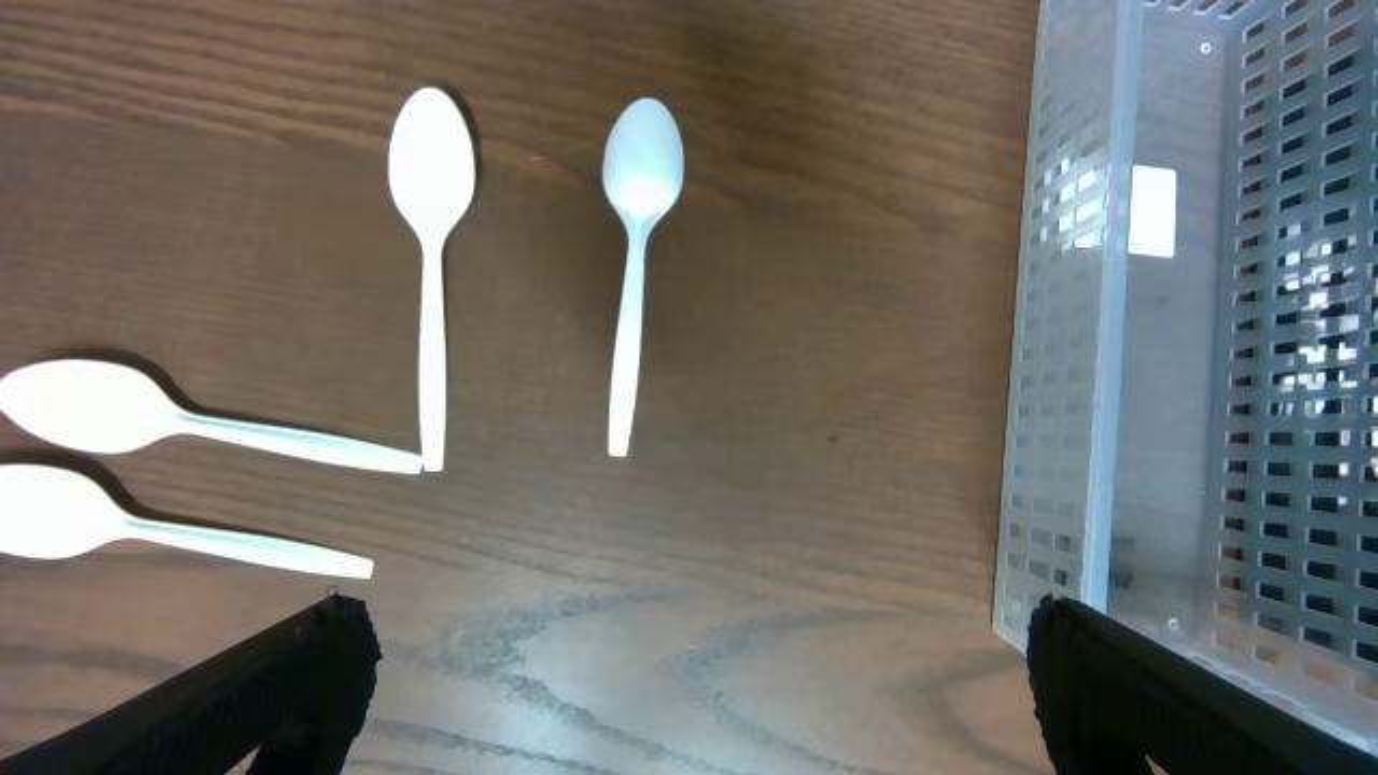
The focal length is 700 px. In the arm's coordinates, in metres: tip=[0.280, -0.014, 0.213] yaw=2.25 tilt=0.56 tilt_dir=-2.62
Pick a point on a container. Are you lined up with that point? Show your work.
Container: pixel (1189, 496)
Where the gripper would land: (645, 508)
Offset right in the image ≈ 0.266 m
Offset up in the image ≈ 0.006 m
Image right, in the arm's axes = (cos(yaw), sin(yaw)) = (cos(2.25), sin(2.25)) = (-0.628, 0.778)
Image up, in the arm's axes = (-sin(yaw), cos(yaw)) = (-0.778, -0.628)
Move = offset right · image right + offset up · image up = 0.266 · (-0.628, 0.778) + 0.006 · (-0.778, -0.628) = (-0.172, 0.203) m
Goal = tip + move = (0.280, -0.014) + (-0.172, 0.203) = (0.108, 0.189) m
Length of the move = √((-0.172)² + 0.203²) = 0.266 m
Lined up (within 0.02 m)? 0.266 ≥ 0.02, so no
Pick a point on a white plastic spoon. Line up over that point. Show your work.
White plastic spoon: pixel (59, 515)
Where the gripper would land: (645, 508)
Offset right in the image ≈ -0.246 m
Offset up in the image ≈ -0.003 m
Image right, in the arm's axes = (cos(yaw), sin(yaw)) = (cos(2.25), sin(2.25)) = (-0.628, 0.778)
Image up, in the arm's axes = (-sin(yaw), cos(yaw)) = (-0.778, -0.628)
Move = offset right · image right + offset up · image up = -0.246 · (-0.628, 0.778) + (-0.003) · (-0.778, -0.628) = (0.157, -0.190) m
Goal = tip + move = (0.280, -0.014) + (0.157, -0.190) = (0.437, -0.204) m
Length of the move = √(0.157² + (-0.190)²) = 0.246 m
Already lined up (within 0.02 m)? 0.246 ≥ 0.02, so no
